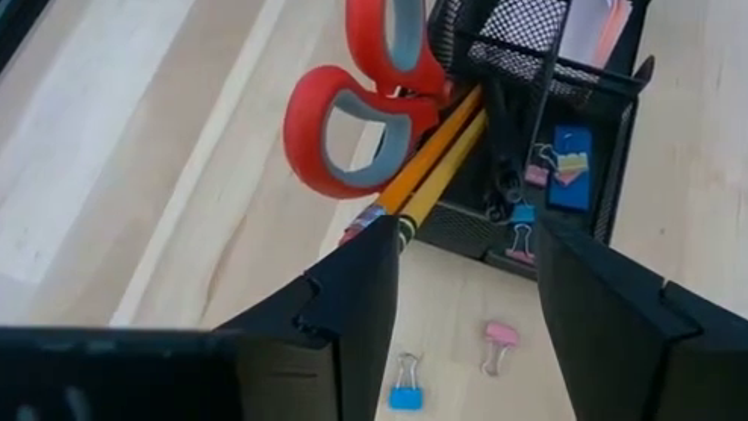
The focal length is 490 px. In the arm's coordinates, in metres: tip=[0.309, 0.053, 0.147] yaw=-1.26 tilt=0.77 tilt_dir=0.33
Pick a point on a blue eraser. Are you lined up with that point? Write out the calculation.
Blue eraser: at (571, 194)
Where the gripper would land if lowered vertically: (449, 314)
Offset right in the image ≈ 0.070 m
Offset up in the image ≈ 0.063 m
Image right, in the arm's axes = (cos(yaw), sin(yaw)) = (cos(-1.26), sin(-1.26)) = (0.306, -0.952)
Image up, in the arm's axes = (-sin(yaw), cos(yaw)) = (0.952, 0.306)
Move = offset right · image right + offset up · image up = 0.070 · (0.306, -0.952) + 0.063 · (0.952, 0.306) = (0.081, -0.047) m
Target = tip + move = (0.309, 0.053) + (0.081, -0.047) = (0.390, 0.006) m
Length of the move = √(0.081² + (-0.047)²) = 0.094 m
Lined up (within 0.02 m)? 0.094 ≥ 0.02, so no
